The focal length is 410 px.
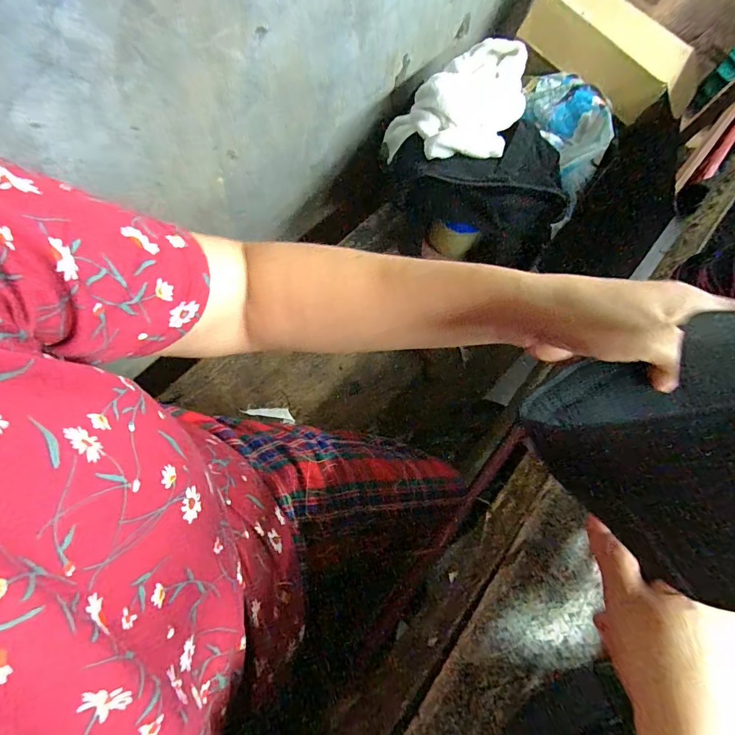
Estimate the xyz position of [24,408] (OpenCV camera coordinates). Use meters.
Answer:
(-0.142, 0.017, 0.170)

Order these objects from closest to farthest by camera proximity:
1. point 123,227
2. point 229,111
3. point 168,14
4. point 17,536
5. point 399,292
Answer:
1. point 17,536
2. point 123,227
3. point 399,292
4. point 168,14
5. point 229,111

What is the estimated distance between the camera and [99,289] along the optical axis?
7.37 inches

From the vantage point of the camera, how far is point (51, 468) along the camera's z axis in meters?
0.168

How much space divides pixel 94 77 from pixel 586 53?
76.3cm

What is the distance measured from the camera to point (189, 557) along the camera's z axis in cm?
24.7

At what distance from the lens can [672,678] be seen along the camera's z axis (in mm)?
182

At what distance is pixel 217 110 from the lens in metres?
0.437

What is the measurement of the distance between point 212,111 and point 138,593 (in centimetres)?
44.7

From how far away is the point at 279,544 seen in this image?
392mm

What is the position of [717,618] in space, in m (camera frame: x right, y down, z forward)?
(0.184, 0.132, 0.216)

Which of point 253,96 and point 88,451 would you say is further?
point 253,96

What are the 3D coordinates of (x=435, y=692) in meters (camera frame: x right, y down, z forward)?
(0.047, 0.222, 0.280)

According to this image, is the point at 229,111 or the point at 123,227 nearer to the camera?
the point at 123,227

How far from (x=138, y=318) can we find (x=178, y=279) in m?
0.032

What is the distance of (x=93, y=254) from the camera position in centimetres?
18.6

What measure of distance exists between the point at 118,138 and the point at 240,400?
0.340 metres

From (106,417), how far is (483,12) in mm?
885

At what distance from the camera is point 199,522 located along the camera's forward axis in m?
0.253

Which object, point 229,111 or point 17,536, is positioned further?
point 229,111

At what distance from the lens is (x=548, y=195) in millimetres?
518

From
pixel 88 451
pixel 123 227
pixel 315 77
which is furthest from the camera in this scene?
pixel 315 77

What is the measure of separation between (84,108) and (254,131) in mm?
212
